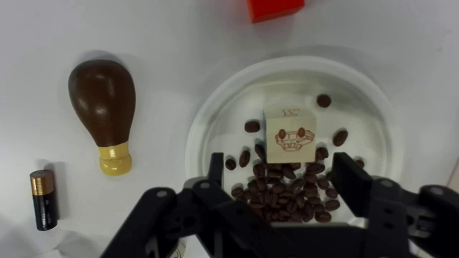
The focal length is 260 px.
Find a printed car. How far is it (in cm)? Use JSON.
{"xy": [291, 139], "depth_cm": 15.8}
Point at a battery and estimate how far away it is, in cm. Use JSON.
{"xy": [44, 201], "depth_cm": 20.6}
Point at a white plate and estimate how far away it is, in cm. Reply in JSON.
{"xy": [195, 136], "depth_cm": 18.6}
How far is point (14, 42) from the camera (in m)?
0.184
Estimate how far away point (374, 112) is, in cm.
17.4
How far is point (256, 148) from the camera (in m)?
0.187
